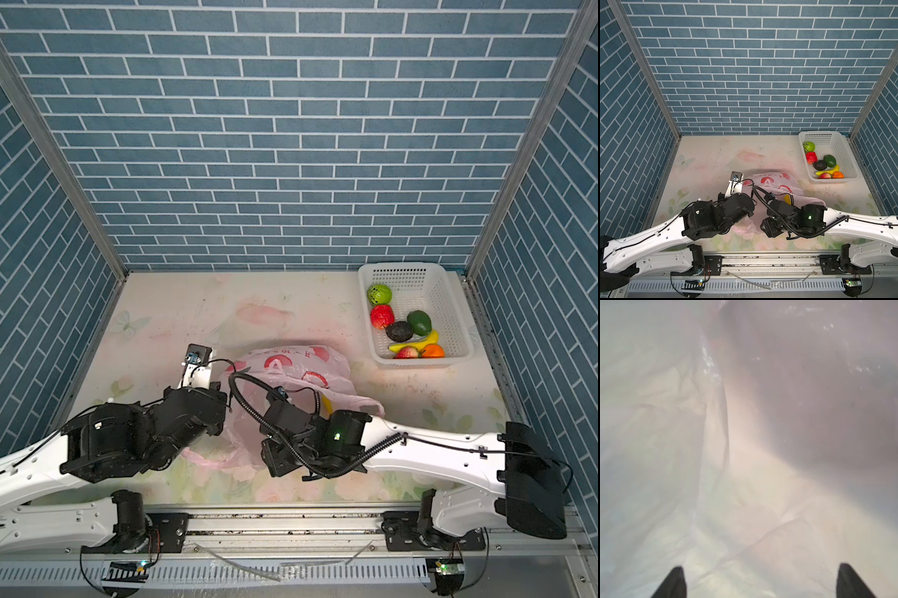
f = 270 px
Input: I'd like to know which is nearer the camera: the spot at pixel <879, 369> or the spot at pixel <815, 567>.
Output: Pretty sure it's the spot at pixel <879, 369>.
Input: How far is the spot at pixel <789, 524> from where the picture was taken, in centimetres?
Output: I'd estimate 22.1 cm.
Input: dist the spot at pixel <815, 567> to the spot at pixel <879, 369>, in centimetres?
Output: approx 14.6 cm
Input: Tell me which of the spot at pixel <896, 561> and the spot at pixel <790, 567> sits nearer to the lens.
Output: I'd say the spot at pixel <896, 561>.
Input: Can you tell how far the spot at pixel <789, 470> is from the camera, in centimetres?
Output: Somewhere near 21.7 cm.
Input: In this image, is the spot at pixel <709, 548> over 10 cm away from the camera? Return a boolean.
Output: true
